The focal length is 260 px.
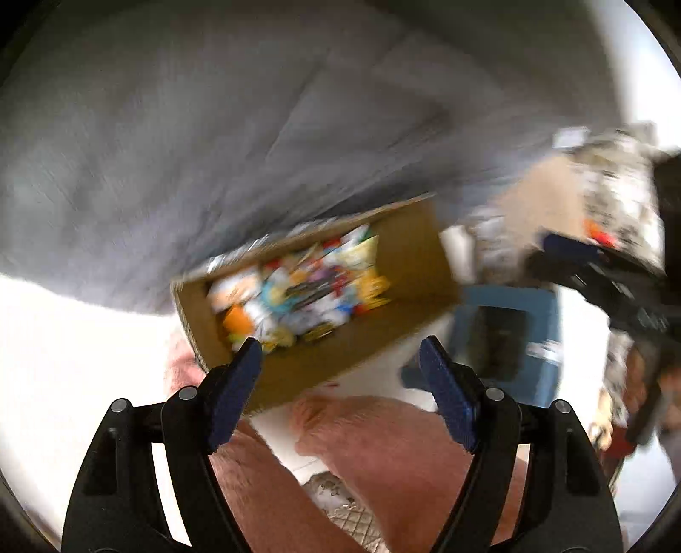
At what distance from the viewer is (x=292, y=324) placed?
0.480 m

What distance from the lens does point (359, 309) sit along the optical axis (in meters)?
0.538

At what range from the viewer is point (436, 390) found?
0.091m

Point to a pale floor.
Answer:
(64, 361)

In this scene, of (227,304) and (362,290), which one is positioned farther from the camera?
(362,290)

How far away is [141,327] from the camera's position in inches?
17.70

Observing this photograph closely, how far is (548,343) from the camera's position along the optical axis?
1.305 feet

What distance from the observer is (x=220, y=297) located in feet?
1.399

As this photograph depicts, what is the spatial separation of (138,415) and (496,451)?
107 millimetres

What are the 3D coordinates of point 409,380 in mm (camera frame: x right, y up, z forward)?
(190, -297, 685)

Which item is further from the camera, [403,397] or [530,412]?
[403,397]

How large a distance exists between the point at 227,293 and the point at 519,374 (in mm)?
617

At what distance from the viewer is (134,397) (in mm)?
427

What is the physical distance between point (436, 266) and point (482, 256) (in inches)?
21.36

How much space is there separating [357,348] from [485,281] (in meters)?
0.634

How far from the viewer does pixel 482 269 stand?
2.706 feet

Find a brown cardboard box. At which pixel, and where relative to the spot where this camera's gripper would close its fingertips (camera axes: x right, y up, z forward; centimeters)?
(408, 255), offset (11.6, 7.1, 31.7)

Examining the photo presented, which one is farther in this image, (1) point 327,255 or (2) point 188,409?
(1) point 327,255

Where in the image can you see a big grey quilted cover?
(213, 127)

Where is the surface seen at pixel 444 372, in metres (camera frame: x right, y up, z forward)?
(0.037, -0.035, 0.085)
